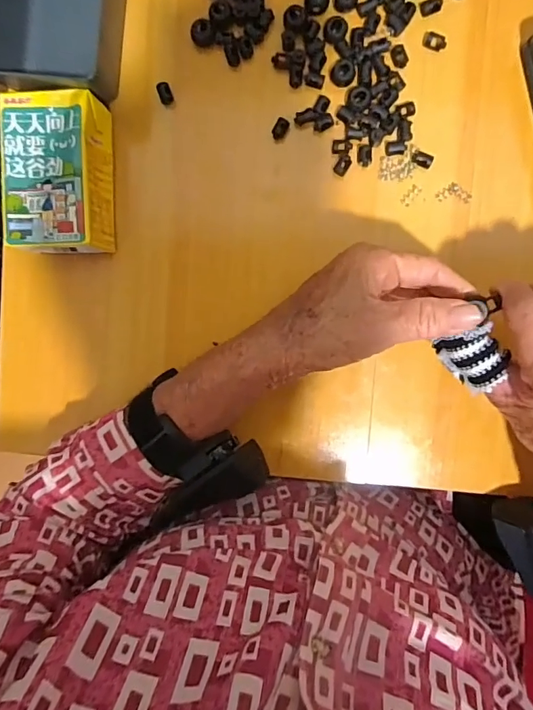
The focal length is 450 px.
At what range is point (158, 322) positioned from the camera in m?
0.352

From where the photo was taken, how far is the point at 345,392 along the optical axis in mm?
350

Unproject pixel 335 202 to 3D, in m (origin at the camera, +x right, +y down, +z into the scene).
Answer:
(0.052, -0.115, 0.335)

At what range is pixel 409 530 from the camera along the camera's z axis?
36.0 cm

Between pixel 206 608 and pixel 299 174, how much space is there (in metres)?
0.293

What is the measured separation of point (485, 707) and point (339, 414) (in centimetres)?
18.5

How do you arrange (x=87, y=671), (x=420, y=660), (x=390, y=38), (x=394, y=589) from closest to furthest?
(x=87, y=671) < (x=420, y=660) < (x=394, y=589) < (x=390, y=38)

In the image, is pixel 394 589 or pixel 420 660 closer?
pixel 420 660

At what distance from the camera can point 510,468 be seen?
343 millimetres

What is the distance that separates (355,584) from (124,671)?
12.8cm

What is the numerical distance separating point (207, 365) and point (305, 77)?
0.226 metres

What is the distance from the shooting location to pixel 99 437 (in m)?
0.293

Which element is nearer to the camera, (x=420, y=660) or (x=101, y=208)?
(x=420, y=660)

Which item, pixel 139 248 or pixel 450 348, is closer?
pixel 450 348

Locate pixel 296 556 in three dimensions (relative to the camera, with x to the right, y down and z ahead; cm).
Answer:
(2.0, 13.0, 29.8)

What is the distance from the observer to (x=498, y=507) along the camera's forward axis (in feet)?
1.147

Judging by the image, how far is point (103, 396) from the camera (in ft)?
1.174

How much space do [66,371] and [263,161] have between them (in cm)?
22.5

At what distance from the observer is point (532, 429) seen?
0.830 feet

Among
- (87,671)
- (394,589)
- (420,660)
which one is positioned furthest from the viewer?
(394,589)

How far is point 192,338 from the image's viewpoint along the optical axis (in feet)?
1.145

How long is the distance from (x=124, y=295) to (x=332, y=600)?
25.2 centimetres

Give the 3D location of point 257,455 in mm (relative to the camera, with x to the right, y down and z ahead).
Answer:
(-6, 68, 311)
